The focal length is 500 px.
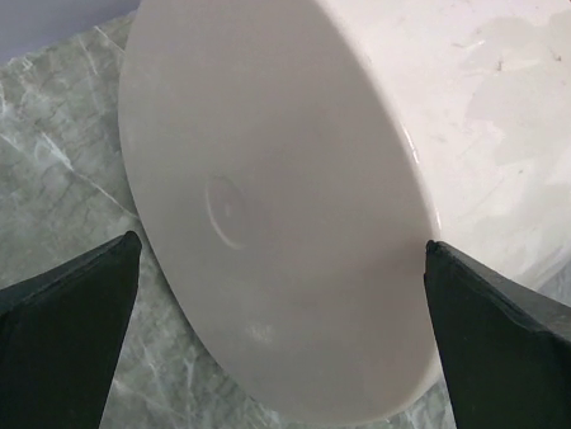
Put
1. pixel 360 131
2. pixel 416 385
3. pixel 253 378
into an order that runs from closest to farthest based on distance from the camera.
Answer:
pixel 360 131, pixel 416 385, pixel 253 378

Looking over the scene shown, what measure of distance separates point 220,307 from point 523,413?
221mm

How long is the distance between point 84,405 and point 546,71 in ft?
0.68

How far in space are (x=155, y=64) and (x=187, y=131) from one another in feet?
0.12

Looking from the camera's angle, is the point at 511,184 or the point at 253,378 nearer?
the point at 511,184

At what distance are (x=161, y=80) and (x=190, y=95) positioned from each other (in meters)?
0.03

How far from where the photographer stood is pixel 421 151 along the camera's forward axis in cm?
14.9

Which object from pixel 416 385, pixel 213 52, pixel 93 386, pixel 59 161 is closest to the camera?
pixel 93 386

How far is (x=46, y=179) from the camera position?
0.33m

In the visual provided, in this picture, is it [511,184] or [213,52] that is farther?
[213,52]

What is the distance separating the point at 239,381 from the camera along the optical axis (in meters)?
0.31

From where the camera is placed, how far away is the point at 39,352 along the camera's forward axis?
0.10 metres

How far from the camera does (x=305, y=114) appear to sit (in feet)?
0.58

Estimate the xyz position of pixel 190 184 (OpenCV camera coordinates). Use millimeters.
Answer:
(-50, -16, 266)

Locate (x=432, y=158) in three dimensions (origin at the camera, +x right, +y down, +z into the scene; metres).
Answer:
(0.045, -0.017, 0.151)

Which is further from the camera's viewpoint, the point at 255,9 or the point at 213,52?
the point at 213,52

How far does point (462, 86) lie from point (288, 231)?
3.52 inches

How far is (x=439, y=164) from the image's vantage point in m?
0.15

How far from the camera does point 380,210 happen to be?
164 mm

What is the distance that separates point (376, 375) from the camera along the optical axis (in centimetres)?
19.8

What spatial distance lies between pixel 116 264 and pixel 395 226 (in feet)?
0.28

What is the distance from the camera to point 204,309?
309 mm

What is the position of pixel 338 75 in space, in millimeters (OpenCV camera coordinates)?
(17, -45, 158)
